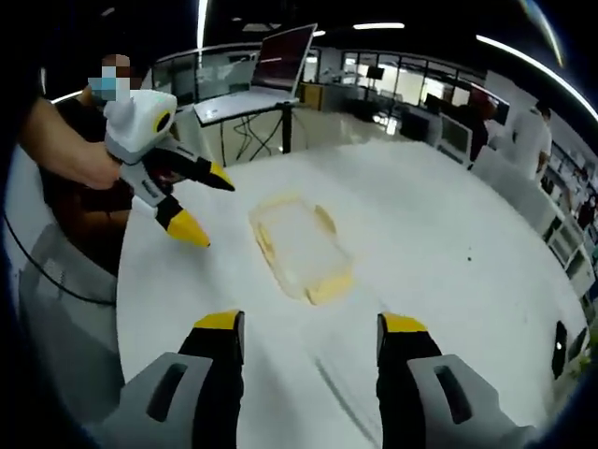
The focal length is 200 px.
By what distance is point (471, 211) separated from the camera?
40.6 cm

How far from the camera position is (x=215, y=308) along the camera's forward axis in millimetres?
211

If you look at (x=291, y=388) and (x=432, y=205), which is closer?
(x=291, y=388)

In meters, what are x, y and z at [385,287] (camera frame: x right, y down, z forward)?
(0.106, 0.081, 0.247)

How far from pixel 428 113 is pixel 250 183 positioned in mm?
4453

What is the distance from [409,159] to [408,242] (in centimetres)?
43.7

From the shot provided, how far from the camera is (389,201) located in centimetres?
39.5

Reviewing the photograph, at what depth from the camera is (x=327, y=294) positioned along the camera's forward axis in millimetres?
237

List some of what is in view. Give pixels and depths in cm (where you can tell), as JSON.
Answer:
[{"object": "dark phone", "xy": [559, 348]}, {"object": "laptop", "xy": [266, 70], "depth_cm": 51.3}]

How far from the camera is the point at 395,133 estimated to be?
3.73 meters

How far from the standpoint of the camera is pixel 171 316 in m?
0.19

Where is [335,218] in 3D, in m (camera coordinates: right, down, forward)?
(0.050, -0.017, 0.343)

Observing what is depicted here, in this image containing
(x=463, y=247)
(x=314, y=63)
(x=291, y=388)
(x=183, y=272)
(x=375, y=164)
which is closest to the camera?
(x=291, y=388)

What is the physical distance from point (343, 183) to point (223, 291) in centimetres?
32.8

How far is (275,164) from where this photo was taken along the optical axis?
1.587 ft

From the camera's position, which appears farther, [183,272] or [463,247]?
[463,247]

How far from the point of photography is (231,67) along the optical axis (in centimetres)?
343.5

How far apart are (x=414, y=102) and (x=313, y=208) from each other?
18.324ft
